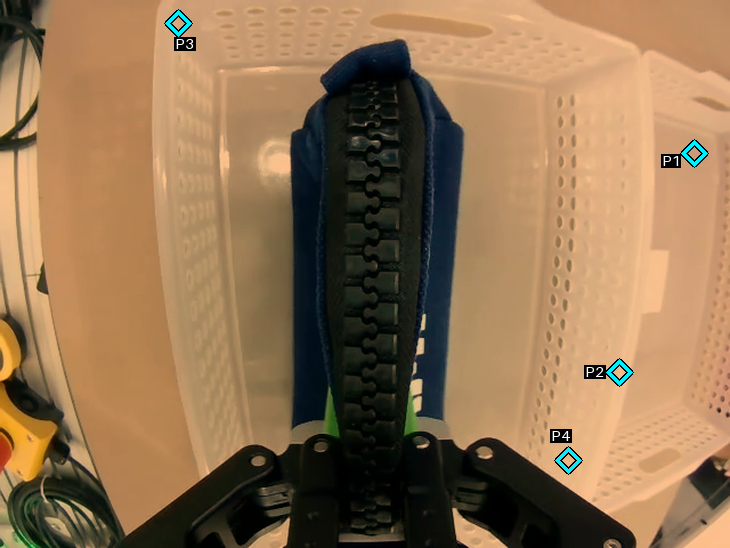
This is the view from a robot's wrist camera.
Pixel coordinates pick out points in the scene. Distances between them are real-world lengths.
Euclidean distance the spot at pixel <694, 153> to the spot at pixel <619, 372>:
22.1 cm
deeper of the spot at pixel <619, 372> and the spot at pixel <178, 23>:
the spot at pixel <619, 372>
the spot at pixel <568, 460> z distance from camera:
22.5 cm
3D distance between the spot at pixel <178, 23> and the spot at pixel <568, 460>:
30.4 cm
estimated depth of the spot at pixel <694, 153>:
25.8 cm
